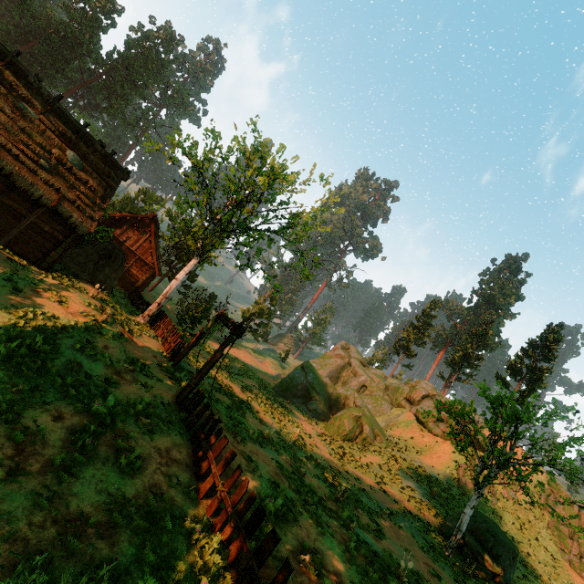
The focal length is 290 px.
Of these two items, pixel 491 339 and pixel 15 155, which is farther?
pixel 491 339

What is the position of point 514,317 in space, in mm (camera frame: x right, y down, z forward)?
(45609, 5151, 59938)

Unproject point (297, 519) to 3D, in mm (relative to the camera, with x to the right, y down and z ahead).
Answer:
(193, 7419, 9516)

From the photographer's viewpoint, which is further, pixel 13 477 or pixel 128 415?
pixel 128 415

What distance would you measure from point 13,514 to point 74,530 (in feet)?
3.36

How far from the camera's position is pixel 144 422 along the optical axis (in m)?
8.73

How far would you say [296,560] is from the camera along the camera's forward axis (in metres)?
7.78

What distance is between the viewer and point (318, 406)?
31.9 m

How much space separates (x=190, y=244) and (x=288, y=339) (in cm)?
4624

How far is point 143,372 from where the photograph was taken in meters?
11.4

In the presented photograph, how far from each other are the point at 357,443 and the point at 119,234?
104 feet

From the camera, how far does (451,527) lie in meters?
17.5

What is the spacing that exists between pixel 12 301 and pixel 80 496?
912cm

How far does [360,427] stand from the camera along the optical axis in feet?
96.6

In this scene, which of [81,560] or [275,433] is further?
[275,433]

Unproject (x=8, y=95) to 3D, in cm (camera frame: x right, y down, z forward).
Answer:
(-1421, -986, 1465)

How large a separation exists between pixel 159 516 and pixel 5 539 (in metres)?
2.48

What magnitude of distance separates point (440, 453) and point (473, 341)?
959 inches

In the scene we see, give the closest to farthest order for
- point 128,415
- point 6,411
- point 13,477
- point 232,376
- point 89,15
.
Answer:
point 13,477 < point 6,411 < point 128,415 < point 232,376 < point 89,15

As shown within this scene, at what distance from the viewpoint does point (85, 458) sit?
6805mm

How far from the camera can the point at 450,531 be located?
17.4 meters

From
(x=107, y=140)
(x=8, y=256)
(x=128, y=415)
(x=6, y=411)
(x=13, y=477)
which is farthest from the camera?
(x=107, y=140)

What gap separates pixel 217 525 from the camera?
6.82 metres
